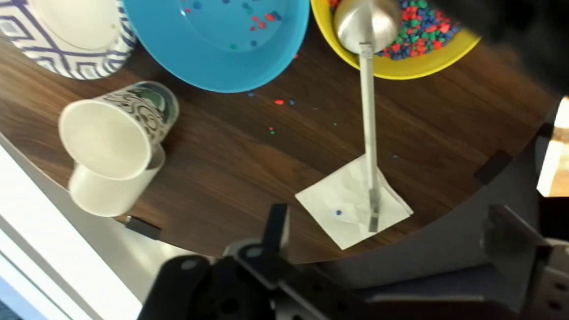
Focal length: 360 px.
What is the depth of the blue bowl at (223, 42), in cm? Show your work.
Real size ≈ 15.9 cm
Edges: (144, 46), (299, 46)
Size in pixels = 299 - 144 = 155 px
Distance from the camera = focal length × real size / size in pixels = 360 × 15.9 / 155 = 36.9 cm
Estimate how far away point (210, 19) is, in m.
0.397
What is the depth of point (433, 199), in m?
0.508
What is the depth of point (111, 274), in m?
0.913
